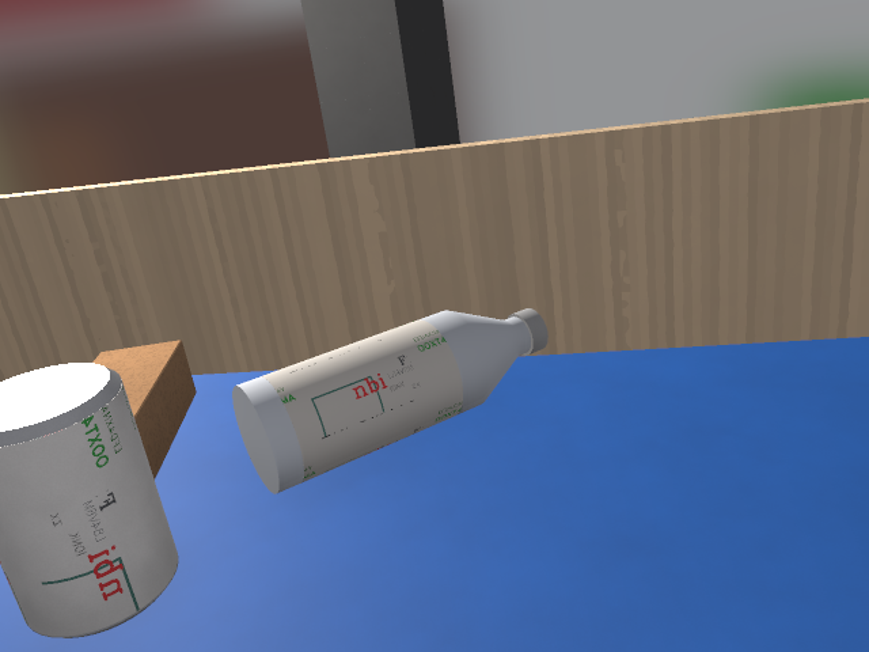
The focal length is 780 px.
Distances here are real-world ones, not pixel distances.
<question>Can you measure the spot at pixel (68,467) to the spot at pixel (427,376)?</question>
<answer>around 20.1 centimetres</answer>
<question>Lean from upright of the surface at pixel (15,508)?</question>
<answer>around 0 deg</answer>
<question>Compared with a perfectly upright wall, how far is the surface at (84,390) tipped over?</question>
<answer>around 90 deg</answer>
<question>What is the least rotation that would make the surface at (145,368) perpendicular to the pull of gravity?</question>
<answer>around 0 deg</answer>
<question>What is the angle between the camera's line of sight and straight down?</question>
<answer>around 68 deg</answer>
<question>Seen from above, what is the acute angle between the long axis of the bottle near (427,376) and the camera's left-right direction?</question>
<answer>around 32 deg</answer>
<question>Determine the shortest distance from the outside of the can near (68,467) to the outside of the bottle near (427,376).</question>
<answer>around 6.0 centimetres</answer>
